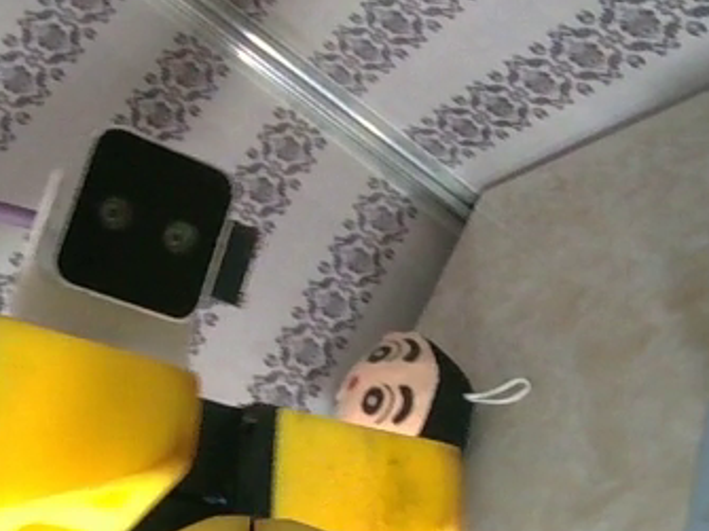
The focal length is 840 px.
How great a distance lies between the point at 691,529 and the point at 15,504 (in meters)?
0.29

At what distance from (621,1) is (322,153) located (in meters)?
0.37

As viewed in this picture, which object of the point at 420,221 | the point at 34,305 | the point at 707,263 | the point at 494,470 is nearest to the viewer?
the point at 34,305

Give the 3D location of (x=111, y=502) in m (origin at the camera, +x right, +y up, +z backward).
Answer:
(-0.036, -0.035, -0.120)

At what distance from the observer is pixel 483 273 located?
0.81 metres

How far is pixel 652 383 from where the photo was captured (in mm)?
526

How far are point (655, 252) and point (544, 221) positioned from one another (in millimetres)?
173

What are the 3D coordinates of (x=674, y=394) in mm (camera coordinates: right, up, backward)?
(181, -73, -505)

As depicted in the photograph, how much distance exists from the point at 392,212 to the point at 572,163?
23.0cm

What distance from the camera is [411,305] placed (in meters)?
0.95

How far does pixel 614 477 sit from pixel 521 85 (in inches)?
16.11

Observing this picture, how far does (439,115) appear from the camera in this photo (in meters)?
0.88

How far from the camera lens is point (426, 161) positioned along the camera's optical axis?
95.3cm

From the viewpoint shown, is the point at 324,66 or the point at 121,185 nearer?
the point at 121,185

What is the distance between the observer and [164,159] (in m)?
0.20

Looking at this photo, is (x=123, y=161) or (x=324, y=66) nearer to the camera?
(x=123, y=161)

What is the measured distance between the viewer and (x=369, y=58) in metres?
0.86

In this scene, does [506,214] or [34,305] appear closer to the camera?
[34,305]

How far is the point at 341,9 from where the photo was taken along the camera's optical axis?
2.675 feet

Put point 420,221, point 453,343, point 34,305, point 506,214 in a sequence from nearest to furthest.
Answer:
point 34,305, point 453,343, point 506,214, point 420,221

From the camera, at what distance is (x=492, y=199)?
2.965 ft

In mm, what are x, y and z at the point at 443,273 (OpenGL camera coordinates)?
(90, -8, -891)

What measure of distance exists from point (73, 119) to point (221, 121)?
15.9 cm
